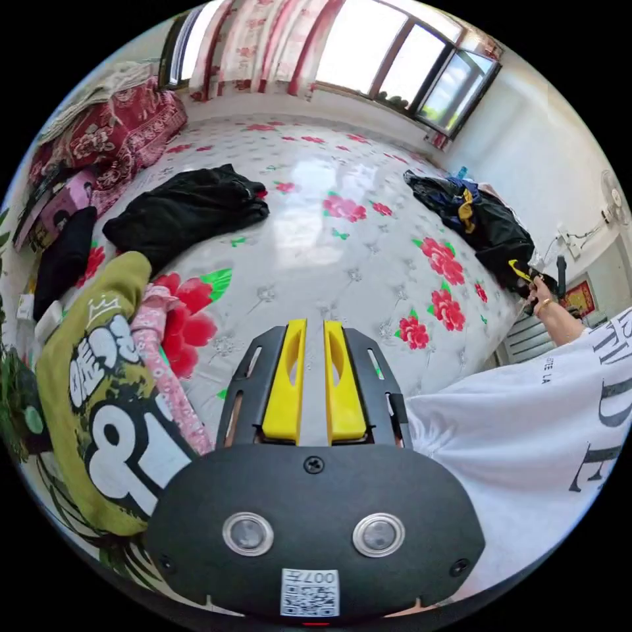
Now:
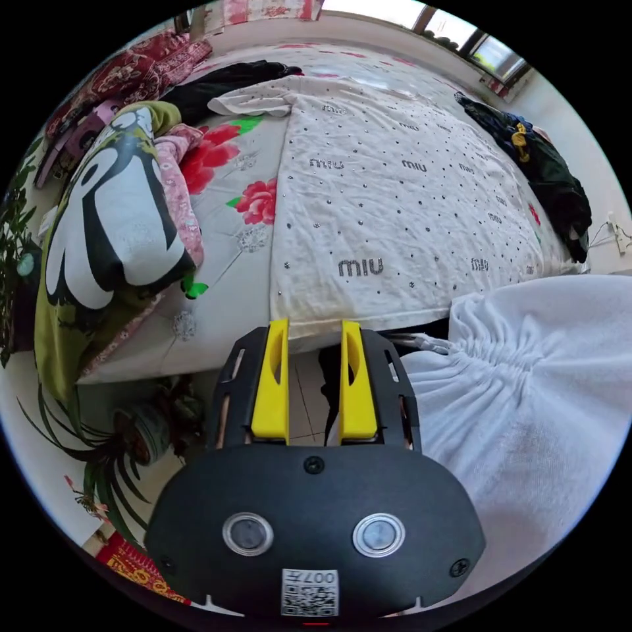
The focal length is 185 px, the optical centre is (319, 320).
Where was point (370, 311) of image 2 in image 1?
hidden
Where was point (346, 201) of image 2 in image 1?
[315, 386]
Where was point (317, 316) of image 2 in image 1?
hidden
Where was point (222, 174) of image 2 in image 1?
[205, 356]
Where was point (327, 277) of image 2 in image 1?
hidden
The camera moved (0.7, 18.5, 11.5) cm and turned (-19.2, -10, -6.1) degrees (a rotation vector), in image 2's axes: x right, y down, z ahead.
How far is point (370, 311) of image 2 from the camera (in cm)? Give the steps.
Same point in image 1: hidden, so can't triangulate
Depth ≈ 22.5 cm
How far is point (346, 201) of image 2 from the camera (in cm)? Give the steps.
Same point in image 1: (315, 386)
Lens distortion: too large to triangulate
Depth ≈ 23.8 cm
